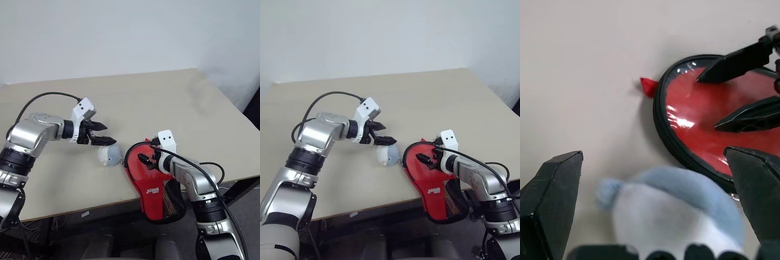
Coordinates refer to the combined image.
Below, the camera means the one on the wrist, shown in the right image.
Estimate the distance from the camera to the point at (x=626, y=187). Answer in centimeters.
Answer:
The depth is 13 cm.
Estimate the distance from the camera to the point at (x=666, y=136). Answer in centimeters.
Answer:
The depth is 19 cm.
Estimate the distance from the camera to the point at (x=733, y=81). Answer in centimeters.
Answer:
The depth is 24 cm.
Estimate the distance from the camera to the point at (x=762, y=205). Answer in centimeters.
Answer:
The depth is 8 cm.
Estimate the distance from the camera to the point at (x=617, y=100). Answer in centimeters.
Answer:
The depth is 22 cm.
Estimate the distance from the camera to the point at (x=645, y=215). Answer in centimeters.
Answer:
The depth is 11 cm.
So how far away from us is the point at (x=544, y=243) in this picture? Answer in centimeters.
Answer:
6 cm, roughly.
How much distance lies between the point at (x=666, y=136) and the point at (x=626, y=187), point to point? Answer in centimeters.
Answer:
Best guess: 8 cm.
